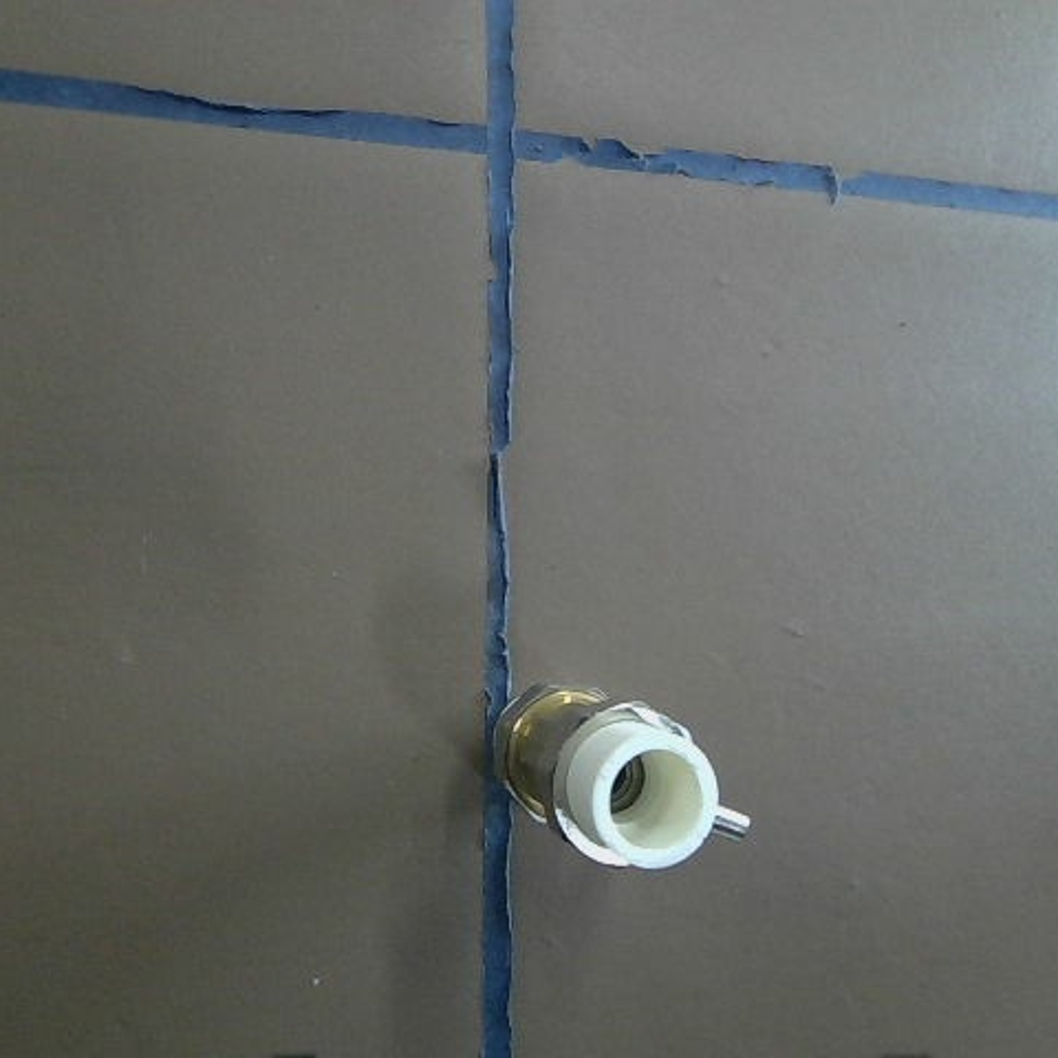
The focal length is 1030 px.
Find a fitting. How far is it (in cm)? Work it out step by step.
Position in the image: (583, 748)
Edge pixels: (574, 844), (664, 716)
Apparent size = √((664 - 574)² + (844 - 716)²) = 156 px
Physical size ≈ 3.9 cm
Depth = focal length × physical size / apparent size = 1030 × 3.9 / 156 = 25.8 cm
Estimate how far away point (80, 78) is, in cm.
31.1
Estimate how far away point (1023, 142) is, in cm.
40.2
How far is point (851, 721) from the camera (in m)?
0.369
